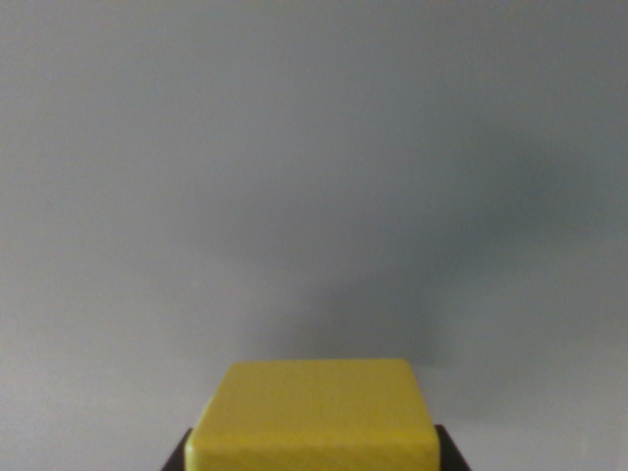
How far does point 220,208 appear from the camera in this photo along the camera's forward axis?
0.545ft

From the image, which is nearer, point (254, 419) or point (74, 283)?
point (254, 419)

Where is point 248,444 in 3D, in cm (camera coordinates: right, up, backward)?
(-1.2, -3.6, -10.6)

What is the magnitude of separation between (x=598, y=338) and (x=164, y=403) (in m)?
0.12

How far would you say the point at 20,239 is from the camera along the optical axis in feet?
0.56

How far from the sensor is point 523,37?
0.514 feet

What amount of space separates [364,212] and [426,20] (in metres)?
0.05

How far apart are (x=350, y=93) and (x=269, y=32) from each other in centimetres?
2.7

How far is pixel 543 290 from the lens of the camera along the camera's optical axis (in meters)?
0.17

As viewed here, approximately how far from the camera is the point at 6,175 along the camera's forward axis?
0.17 m

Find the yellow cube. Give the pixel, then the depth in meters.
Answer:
(314, 417), 0.113 meters

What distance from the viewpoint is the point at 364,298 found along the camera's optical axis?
0.17 metres

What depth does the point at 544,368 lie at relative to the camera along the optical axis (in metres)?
0.17

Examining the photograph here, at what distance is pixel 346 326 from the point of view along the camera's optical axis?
0.17 m

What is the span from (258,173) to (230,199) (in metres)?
0.01

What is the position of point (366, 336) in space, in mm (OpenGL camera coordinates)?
(14, -27, -169)
